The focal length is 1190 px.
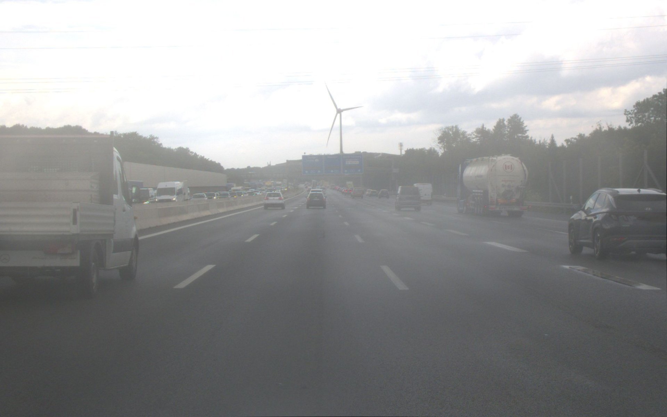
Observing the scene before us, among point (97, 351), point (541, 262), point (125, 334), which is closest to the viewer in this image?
point (97, 351)

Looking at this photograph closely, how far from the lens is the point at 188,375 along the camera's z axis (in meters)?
10.1

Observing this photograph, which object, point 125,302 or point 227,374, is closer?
point 227,374

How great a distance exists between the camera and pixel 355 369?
10.3 metres

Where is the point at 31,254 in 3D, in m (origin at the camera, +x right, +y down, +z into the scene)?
(-3.48, 0.57, 13.81)

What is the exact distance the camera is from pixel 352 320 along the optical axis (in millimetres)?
14416

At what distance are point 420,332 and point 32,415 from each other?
5812 mm

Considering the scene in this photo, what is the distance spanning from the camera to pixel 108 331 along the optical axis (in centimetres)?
1316

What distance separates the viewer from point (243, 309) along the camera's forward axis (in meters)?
15.6

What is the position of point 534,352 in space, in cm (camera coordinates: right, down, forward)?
(196, 142, 1147)

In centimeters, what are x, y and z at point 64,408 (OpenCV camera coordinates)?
(-190, 145, 849)

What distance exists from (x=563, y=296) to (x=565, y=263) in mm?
8784

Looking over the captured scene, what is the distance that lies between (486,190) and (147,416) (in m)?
72.3

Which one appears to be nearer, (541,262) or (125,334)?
(125,334)

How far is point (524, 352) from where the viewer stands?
11.6m

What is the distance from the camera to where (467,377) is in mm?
10041

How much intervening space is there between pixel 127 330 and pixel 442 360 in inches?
156

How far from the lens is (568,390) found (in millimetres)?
9323

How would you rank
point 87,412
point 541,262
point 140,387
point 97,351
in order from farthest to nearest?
point 541,262 → point 97,351 → point 140,387 → point 87,412

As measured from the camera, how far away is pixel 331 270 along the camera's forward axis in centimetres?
2371

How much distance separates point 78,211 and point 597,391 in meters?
8.42

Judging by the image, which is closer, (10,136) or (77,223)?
(77,223)

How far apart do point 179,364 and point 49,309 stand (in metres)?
5.55
